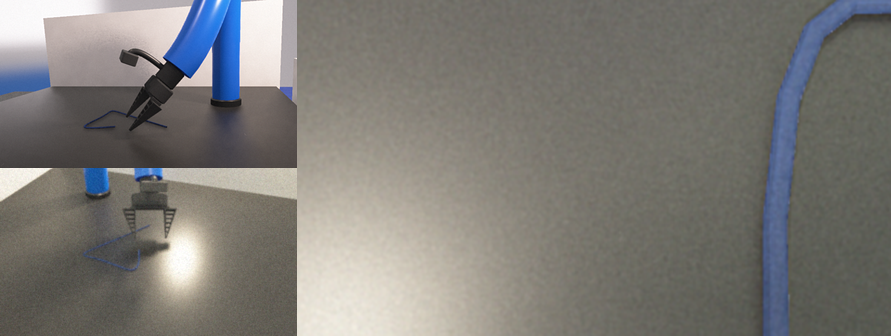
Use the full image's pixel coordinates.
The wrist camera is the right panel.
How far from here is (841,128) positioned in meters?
0.178

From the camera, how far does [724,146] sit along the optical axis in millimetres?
175

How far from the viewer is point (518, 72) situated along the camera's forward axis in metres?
0.177

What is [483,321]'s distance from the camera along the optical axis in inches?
6.22

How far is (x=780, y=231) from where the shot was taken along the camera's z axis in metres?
0.165

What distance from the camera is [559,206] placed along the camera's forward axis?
16.7 cm
